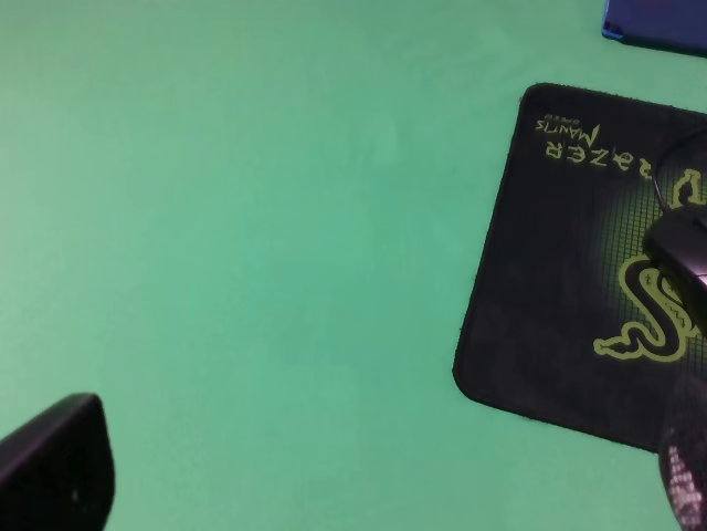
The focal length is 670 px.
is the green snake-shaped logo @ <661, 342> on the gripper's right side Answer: yep
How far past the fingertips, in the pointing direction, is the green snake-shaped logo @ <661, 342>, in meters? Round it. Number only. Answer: 0.23
